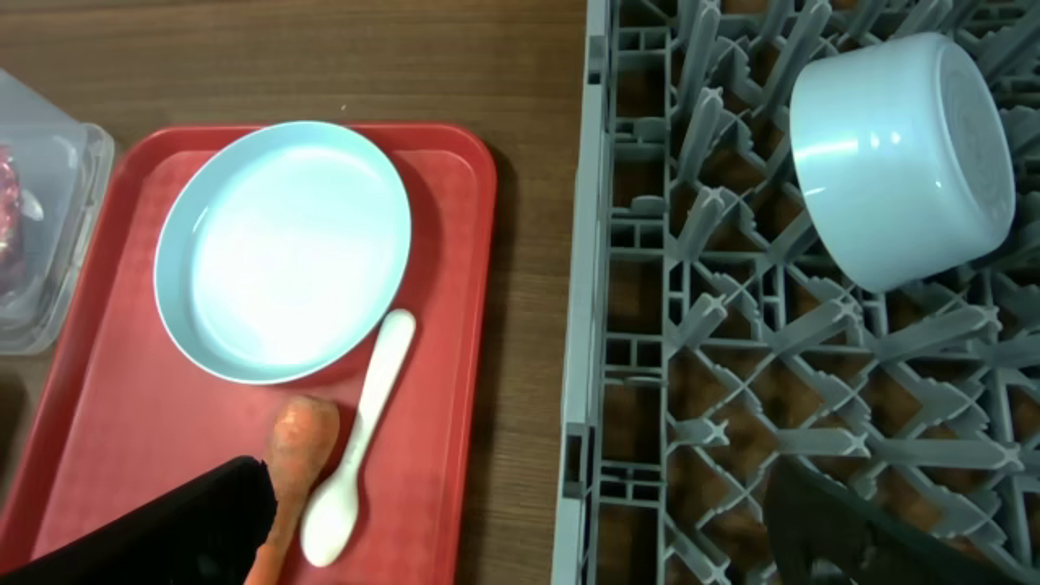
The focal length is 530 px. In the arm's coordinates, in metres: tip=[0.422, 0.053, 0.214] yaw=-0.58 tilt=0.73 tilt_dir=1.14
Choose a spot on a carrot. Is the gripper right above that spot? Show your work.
Carrot: at (304, 431)
Where the gripper would land: (552, 467)
Offset right in the picture ≈ -0.141 m
Offset up in the picture ≈ 0.015 m
Picture right, in the arm's axes = (cos(yaw), sin(yaw)) = (cos(-0.58), sin(-0.58)) = (0.836, -0.548)
Picture up, in the arm's axes = (-sin(yaw), cos(yaw)) = (0.548, 0.836)
Move = offset right × picture right + offset up × picture up = -0.141 × (0.836, -0.548) + 0.015 × (0.548, 0.836) = (-0.110, 0.090) m
Goal = tip + move = (0.422, 0.053) + (-0.110, 0.090) = (0.312, 0.143) m
Distance to move = √((-0.110)² + 0.090²) = 0.142 m
Lined up (within 0.02 m)? 0.142 ≥ 0.02, so no
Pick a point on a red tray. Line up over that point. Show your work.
Red tray: at (142, 423)
Where the gripper would land: (552, 467)
Offset right in the picture ≈ -0.281 m
Offset up in the picture ≈ 0.020 m
Picture right, in the arm's axes = (cos(yaw), sin(yaw)) = (cos(-0.58), sin(-0.58)) = (0.836, -0.548)
Picture up, in the arm's axes = (-sin(yaw), cos(yaw)) = (0.548, 0.836)
Move = offset right × picture right + offset up × picture up = -0.281 × (0.836, -0.548) + 0.020 × (0.548, 0.836) = (-0.224, 0.171) m
Goal = tip + move = (0.422, 0.053) + (-0.224, 0.171) = (0.198, 0.224) m
Distance to move = √((-0.224)² + 0.171²) = 0.282 m
Lined up before moving (within 0.02 m)? 0.282 ≥ 0.02, so no
